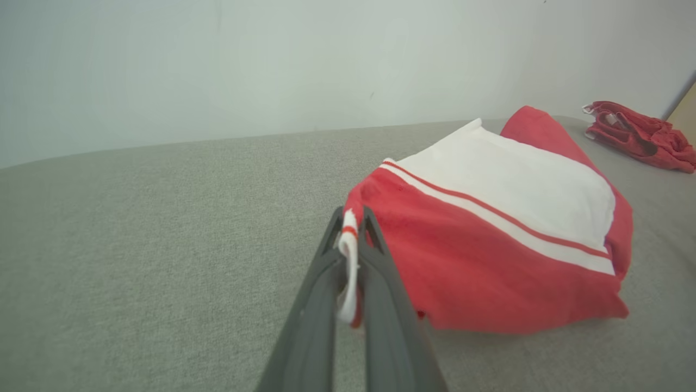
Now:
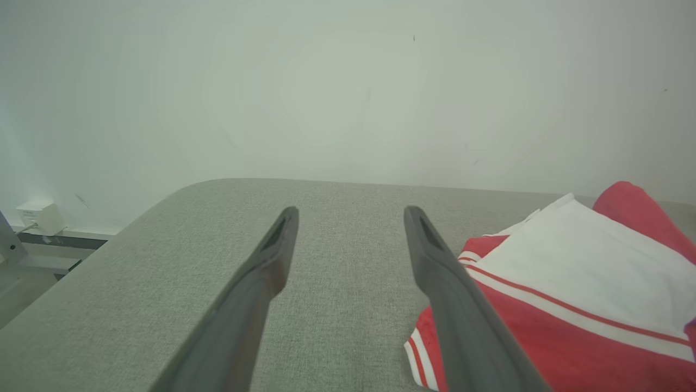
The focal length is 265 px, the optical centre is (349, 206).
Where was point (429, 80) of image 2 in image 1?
out of view
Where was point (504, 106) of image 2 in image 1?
[393, 23]
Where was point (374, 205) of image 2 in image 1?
[245, 169]
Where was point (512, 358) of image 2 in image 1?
on the gripper
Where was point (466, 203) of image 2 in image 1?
[361, 147]
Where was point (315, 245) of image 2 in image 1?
[148, 254]
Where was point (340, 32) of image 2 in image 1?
out of view
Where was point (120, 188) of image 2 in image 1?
out of view
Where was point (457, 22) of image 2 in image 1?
out of view
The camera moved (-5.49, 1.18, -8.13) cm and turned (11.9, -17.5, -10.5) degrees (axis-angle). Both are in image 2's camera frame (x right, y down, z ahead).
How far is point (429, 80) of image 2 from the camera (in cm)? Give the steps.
Same point in image 1: out of view, so can't triangulate
Estimated depth ≈ 54.9 cm
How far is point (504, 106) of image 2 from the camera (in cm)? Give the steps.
Same point in image 1: (393, 23)
Lens distortion: small
Without the rotation = (393, 23) rotated by (-11.9, 17.5, 10.5) degrees = (502, 97)
Disparity in y = 97 - 106 = -9 px, too small to triangulate
Estimated depth ≈ 56.6 cm
